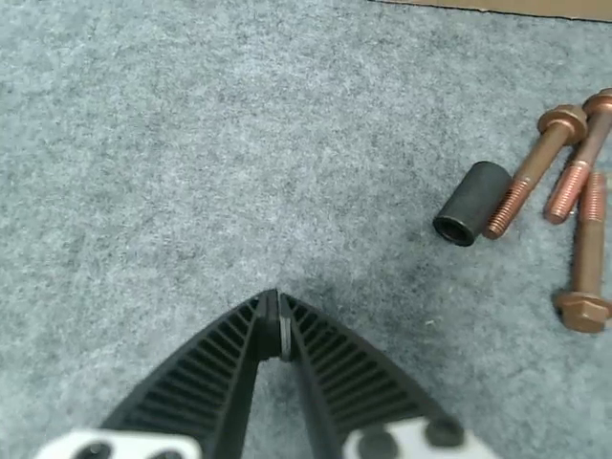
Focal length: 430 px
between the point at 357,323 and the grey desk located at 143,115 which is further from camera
the grey desk located at 143,115
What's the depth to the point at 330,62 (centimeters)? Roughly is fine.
~22 cm
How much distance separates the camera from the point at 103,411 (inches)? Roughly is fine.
~6 in
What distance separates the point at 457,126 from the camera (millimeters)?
~206 mm
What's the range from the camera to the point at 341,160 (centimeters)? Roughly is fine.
~19 cm
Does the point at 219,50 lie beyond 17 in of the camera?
no
